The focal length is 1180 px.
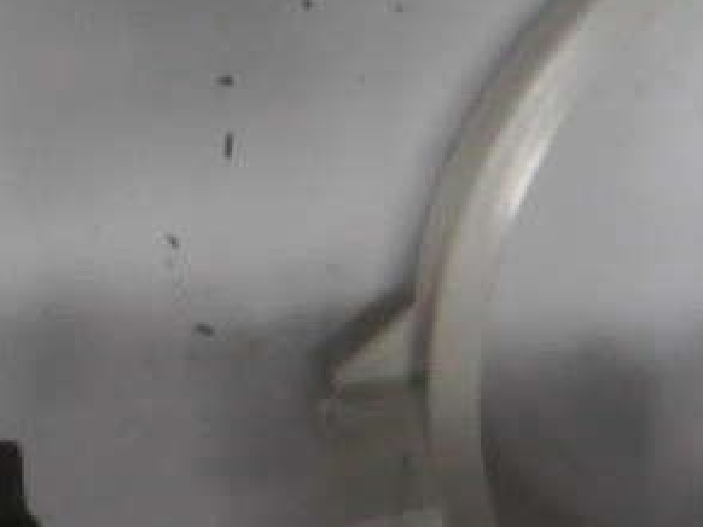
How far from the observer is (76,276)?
14.7 centimetres

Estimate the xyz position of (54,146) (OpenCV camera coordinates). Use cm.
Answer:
(-3.5, -1.4, 14.5)

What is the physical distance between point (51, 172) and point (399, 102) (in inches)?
1.69

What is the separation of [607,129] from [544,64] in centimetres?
2.0

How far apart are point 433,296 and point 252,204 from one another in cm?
2.6

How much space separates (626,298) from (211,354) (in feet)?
0.18

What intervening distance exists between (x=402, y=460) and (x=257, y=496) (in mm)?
23

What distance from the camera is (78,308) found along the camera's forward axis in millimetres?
148

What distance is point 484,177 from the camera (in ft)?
0.44

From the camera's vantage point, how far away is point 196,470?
152 mm

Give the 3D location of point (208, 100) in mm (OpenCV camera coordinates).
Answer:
(-17, -20, 145)

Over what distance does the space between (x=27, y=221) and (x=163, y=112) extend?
2.1cm

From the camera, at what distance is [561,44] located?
133 mm

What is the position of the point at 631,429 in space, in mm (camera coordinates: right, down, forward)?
(37, 22, 156)

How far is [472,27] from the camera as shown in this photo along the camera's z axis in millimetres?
146

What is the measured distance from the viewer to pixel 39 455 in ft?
0.49

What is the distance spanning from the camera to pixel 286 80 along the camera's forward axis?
0.478ft

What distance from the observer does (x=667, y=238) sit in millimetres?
152
